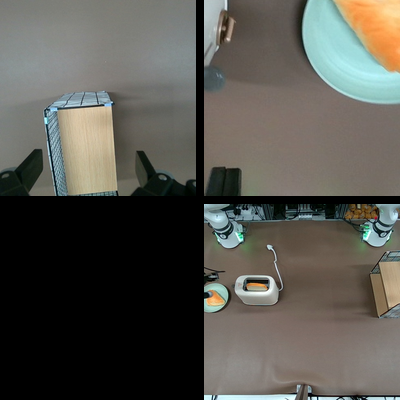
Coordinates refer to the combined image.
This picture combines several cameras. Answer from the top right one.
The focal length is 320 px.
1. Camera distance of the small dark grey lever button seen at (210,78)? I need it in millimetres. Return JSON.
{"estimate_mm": 246}
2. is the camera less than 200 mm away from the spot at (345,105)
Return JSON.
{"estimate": false}
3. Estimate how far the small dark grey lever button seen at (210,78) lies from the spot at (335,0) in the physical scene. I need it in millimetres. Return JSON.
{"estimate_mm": 163}
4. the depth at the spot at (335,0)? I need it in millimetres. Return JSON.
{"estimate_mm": 332}
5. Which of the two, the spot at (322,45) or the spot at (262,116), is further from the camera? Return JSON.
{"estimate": "spot at (262,116)"}
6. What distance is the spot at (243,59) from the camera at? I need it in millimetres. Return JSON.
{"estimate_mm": 399}
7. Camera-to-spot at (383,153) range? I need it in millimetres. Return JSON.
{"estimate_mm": 499}
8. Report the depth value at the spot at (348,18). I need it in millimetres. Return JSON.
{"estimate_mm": 335}
